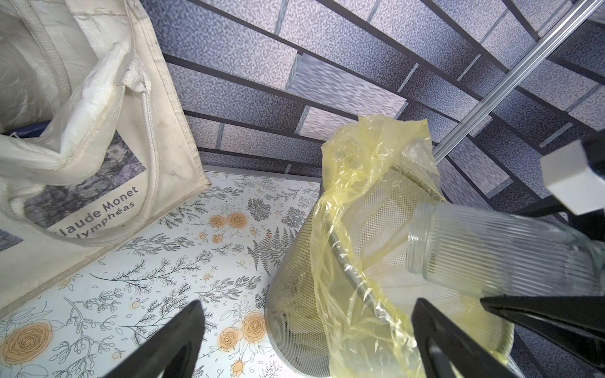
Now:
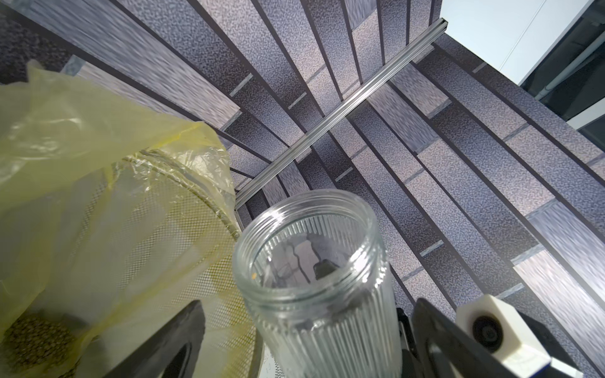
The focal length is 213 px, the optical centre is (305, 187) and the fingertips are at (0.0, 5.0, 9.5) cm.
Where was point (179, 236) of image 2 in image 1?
[398, 212]
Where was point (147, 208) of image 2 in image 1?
[377, 191]
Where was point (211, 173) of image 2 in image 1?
[420, 159]
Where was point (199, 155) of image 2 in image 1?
[413, 146]
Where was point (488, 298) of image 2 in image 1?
out of view
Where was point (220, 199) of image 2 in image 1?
[428, 180]
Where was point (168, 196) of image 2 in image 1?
[391, 181]
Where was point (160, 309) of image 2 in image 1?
[379, 270]
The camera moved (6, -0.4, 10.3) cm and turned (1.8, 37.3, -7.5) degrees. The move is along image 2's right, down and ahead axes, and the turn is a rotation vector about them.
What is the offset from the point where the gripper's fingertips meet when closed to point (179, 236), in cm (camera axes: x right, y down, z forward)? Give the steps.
In image 1: (398, 212)
Lens distortion: small
Corrected for the turn = (398, 212) rotated by (-1.8, -37.3, 7.5) degrees = (249, 220)
Disparity in x = 249 - 179 = 70 px
Pixels from centre = 249 - 305 = -56 px
Depth = (focal length * move right - pixels from centre * move ahead) / disparity = (213 * 6 - (-56) * 10.3) / 70 = (1278 - (-576.8)) / 70 = 1854.8 / 70 = 26.5 cm
Right of the camera ~ -15.7 cm
Down from the camera ~ 5.7 cm
Offset = (right, down, depth) - fingertips = (-15.7, 5.7, 26.5) - (0.0, 5.0, 9.5) = (-15.7, 0.7, 17.0) cm
If I closed now, would that point be between the fingertips? no
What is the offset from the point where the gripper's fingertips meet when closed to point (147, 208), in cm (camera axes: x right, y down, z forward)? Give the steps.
In image 1: (377, 191)
Lens distortion: small
Corrected for the turn = (377, 191) rotated by (-1.8, -37.3, 7.5) degrees = (232, 198)
Disparity in x = 232 - 147 = 85 px
Pixels from centre = 232 - 305 = -73 px
Depth = (focal length * move right - pixels from centre * move ahead) / disparity = (213 * 6 - (-73) * 10.3) / 85 = (1278 - (-751.9)) / 85 = 2029.9 / 85 = 23.9 cm
Right of the camera ~ -17.9 cm
Down from the camera ~ 2.1 cm
Offset = (right, down, depth) - fingertips = (-17.9, 2.1, 23.9) - (0.0, 5.0, 9.5) = (-17.9, -2.9, 14.4) cm
If I closed now, would that point be between the fingertips? no
